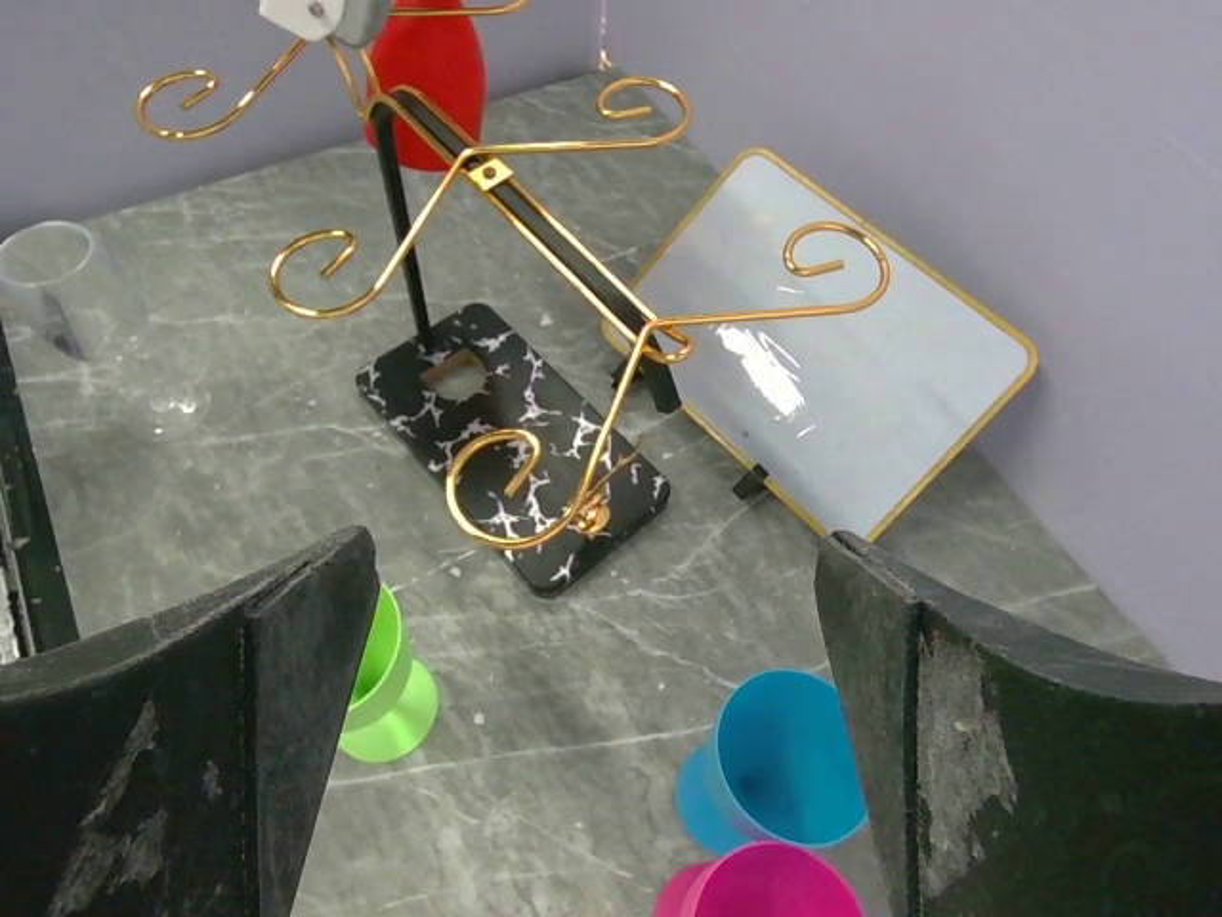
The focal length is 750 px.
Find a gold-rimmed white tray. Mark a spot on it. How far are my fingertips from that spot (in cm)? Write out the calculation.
Where the fingertips would meet: at (609, 538), depth ≈ 14.9 cm
Gold-rimmed white tray: at (854, 405), depth ≈ 59.1 cm
Ahead = object depth − fingertip depth = 59.1 − 14.9 = 44.2 cm
Right of the fingertips ≈ 18.3 cm
Down from the fingertips ≈ -5.4 cm
Straight-line distance = √(ahead² + right² + down²) = √(44.2² + 18.3² + (-5.4)²) = 48.1 cm
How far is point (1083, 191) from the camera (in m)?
0.49
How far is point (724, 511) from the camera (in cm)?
62.0
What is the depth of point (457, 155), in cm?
39.8
